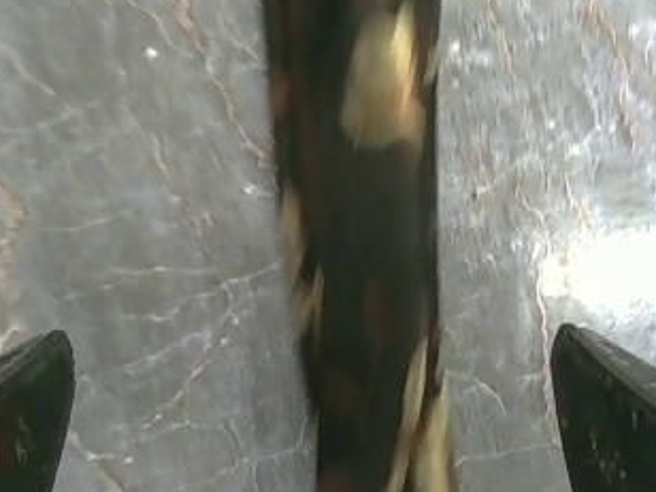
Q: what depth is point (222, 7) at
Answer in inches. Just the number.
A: 7.6
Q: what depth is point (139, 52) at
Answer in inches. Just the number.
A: 7.8
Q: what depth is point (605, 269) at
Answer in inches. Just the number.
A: 7.8
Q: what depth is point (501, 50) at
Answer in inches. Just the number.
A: 7.5
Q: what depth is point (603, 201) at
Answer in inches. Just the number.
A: 7.7
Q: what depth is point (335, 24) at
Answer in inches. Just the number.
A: 7.3
